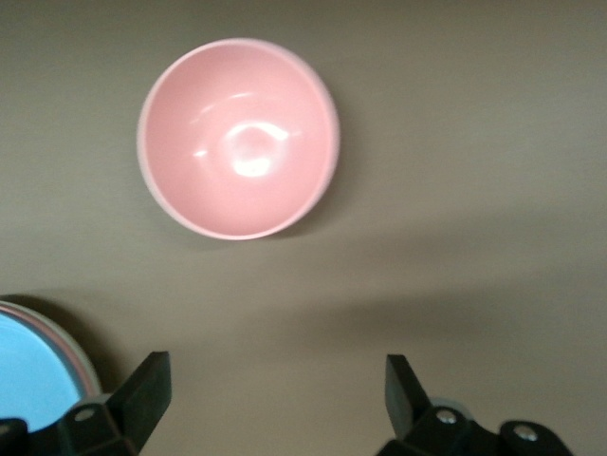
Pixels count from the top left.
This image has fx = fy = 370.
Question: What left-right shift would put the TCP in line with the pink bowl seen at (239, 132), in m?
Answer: 0.041 m to the left

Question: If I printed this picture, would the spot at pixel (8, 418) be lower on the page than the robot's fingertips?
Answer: yes

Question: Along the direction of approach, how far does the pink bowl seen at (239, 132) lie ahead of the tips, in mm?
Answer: 147 mm

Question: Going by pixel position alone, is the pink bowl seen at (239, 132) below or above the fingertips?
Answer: above

